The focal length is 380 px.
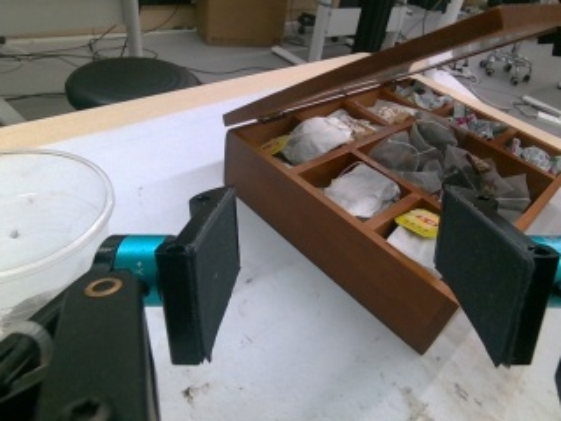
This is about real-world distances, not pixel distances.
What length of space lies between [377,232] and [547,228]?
0.703ft

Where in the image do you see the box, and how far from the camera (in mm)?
[328,255], 246 mm

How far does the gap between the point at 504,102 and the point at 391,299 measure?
9.040 ft

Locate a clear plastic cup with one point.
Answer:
(16,218)

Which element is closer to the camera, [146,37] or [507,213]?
[507,213]

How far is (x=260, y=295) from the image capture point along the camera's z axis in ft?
0.779

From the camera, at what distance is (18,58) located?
6.282 ft

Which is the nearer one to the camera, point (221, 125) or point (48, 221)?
point (48, 221)

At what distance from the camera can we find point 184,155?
34.0cm

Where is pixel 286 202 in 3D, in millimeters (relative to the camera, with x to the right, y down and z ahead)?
(5, -5, 258)

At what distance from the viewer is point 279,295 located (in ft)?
0.784

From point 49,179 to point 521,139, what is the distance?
0.388 m

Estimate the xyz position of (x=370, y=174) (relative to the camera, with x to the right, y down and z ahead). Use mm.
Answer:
(63, -25, 261)

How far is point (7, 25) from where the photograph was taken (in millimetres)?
1415

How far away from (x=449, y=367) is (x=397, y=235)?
83mm

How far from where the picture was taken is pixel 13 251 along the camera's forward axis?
15.4 cm

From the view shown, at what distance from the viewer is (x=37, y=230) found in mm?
161

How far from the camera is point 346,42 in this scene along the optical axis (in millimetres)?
2735

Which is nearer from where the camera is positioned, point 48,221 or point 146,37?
point 48,221
